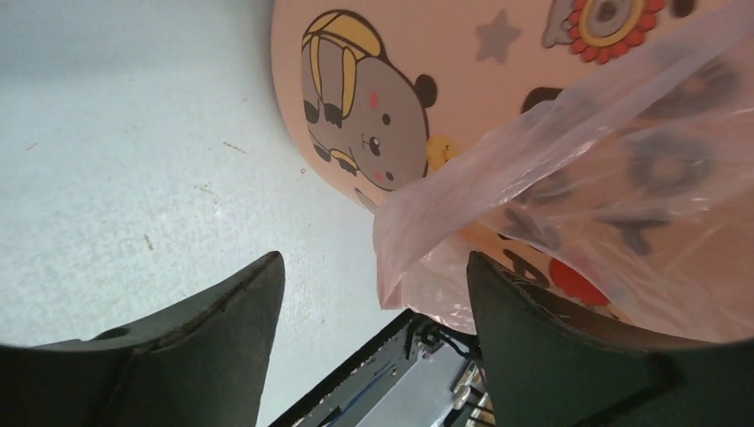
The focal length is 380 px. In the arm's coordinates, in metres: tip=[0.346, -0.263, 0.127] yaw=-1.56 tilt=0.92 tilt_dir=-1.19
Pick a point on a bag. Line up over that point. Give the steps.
Bag: at (608, 180)
Spot straight below the gripper: (374, 260)
Offset right in the image ~ 0.020 m
Offset up in the image ~ 0.049 m
Image right, in the arm's axes = (cos(yaw), sin(yaw)) = (cos(-1.56), sin(-1.56)) = (0.011, -1.000)
Image up, in the arm's axes = (-sin(yaw), cos(yaw)) = (1.000, 0.011)
Move = offset right * image right + offset up * image up = 0.020 * (0.011, -1.000) + 0.049 * (1.000, 0.011) = (0.049, -0.019) m
Target = tip + move = (0.346, -0.263) + (0.049, -0.019) = (0.395, -0.282) m
Distance to move = sqrt(0.049**2 + (-0.019)**2) = 0.053 m
Already lined up (within 0.02 m)? 0.053 >= 0.02, so no
